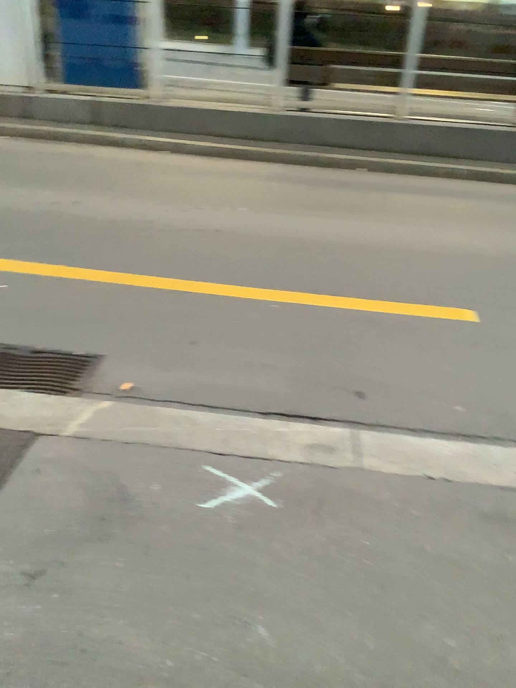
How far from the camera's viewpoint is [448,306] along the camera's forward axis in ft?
11.3

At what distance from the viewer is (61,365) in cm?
266

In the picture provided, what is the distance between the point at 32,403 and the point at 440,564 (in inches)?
62.9

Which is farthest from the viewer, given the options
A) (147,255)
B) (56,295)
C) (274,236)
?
(274,236)

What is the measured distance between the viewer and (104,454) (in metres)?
2.01

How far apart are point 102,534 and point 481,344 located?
2259 millimetres

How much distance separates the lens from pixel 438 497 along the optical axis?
195cm

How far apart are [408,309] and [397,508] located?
1.73 metres

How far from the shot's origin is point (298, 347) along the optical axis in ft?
9.67

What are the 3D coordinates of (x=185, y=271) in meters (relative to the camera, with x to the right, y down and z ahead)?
(-0.46, -0.42, 3.65)

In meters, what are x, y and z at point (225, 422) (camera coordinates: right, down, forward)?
(-0.12, 0.34, 2.25)

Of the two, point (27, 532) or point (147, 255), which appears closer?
point (27, 532)

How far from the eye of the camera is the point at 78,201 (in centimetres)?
471

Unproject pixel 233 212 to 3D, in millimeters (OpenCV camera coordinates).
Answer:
(-193, -1035, 4746)

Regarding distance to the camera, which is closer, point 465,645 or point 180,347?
point 465,645

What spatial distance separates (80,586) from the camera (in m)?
1.53

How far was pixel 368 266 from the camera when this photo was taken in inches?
156

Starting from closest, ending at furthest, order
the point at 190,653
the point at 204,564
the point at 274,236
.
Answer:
1. the point at 190,653
2. the point at 204,564
3. the point at 274,236

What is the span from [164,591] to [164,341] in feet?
5.07

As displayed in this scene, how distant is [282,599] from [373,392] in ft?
4.23

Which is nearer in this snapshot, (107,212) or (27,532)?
(27,532)

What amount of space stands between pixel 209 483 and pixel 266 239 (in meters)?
2.64

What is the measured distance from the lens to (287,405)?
251cm
